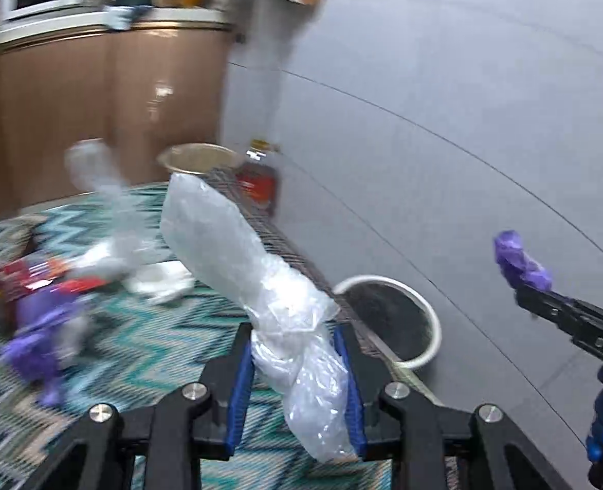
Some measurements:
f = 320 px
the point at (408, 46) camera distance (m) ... 0.592
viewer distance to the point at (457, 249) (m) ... 0.621
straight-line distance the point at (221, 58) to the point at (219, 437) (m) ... 1.295
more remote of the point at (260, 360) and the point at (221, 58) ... point at (221, 58)
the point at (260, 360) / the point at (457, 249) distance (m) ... 0.623
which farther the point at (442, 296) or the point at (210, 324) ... point at (442, 296)
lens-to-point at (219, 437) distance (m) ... 0.065
